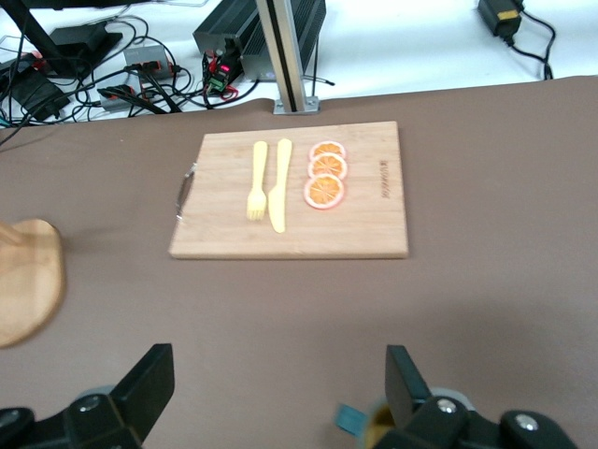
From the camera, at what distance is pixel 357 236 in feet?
1.576

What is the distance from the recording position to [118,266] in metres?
0.538

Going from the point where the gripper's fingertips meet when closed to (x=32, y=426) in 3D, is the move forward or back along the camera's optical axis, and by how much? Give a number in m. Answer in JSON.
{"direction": "back", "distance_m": 0.065}

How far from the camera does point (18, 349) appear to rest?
19.35 inches

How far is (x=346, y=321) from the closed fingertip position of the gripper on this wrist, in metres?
0.285

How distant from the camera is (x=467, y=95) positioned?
59.9 cm

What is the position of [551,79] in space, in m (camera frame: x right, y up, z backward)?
(0.412, 0.246, -0.592)

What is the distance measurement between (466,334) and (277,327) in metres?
0.220

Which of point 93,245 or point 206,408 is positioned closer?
point 206,408

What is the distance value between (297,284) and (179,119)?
0.427 m

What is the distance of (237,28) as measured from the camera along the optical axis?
29.06 inches

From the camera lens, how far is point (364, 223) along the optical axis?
48.8cm

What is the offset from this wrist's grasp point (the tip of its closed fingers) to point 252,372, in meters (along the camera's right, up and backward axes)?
(-0.047, -0.107, -0.259)

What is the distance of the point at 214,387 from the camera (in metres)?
0.422

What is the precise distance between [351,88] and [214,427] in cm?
58.2

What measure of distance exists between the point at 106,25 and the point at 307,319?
3.266ft

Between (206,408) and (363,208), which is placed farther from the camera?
(363,208)

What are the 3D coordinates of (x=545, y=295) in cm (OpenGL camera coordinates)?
(28.1, -7.7, -41.4)

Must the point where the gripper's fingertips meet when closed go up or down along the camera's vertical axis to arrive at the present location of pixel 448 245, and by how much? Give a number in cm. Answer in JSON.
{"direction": "up", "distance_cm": 4.0}

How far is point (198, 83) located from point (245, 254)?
44.7 centimetres

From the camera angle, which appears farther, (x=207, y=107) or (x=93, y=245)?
(x=207, y=107)

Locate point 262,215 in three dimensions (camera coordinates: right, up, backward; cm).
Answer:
(-5.7, 1.8, -51.9)

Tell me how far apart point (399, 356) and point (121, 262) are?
50.8 centimetres

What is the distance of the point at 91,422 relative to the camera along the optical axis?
97 mm

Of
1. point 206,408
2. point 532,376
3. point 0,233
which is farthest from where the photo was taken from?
point 0,233

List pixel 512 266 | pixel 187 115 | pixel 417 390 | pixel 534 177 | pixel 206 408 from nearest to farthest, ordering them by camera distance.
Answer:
pixel 417 390 → pixel 206 408 → pixel 512 266 → pixel 534 177 → pixel 187 115

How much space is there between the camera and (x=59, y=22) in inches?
40.06
